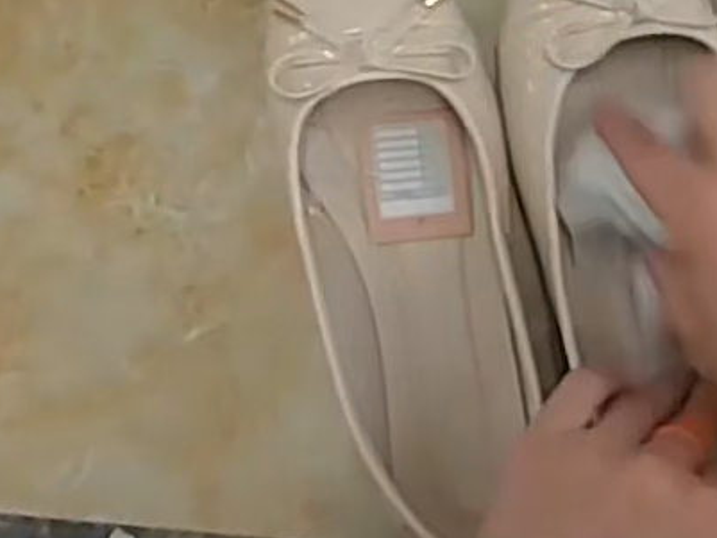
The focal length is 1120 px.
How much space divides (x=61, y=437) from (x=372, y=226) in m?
0.148

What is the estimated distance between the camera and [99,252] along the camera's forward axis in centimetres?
45.0

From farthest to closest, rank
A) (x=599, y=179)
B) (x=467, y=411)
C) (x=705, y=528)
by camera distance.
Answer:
(x=467, y=411) → (x=599, y=179) → (x=705, y=528)

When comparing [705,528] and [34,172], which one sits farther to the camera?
[34,172]

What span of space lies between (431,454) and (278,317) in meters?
0.082

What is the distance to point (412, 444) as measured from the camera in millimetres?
426

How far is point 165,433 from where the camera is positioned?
1.462 ft

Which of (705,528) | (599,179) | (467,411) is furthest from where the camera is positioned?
(467,411)

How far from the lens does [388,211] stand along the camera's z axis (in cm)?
43.2

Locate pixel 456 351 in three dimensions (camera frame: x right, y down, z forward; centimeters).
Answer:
(3.8, 3.2, 43.1)

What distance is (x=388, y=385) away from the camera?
0.429 meters

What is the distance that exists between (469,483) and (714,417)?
0.095 m

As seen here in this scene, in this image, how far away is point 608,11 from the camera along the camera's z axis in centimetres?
39.1

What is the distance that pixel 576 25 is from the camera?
0.404m

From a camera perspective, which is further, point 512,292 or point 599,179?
point 512,292

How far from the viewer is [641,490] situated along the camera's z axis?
1.098 ft

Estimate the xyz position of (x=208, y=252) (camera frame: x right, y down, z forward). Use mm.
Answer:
(-59, -6, 448)

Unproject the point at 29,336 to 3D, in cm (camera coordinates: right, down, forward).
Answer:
(-12.9, 2.7, 44.9)

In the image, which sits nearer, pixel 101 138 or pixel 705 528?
pixel 705 528

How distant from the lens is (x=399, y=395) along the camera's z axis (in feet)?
1.405

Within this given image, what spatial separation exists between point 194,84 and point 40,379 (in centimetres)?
13.1

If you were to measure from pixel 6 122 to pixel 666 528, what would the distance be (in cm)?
29.2

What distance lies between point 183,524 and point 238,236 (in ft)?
0.378
